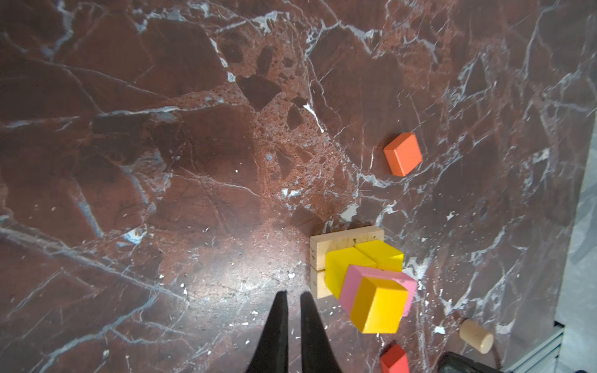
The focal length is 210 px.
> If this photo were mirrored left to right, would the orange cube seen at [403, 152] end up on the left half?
yes
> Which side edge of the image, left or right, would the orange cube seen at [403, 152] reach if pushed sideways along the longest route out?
left
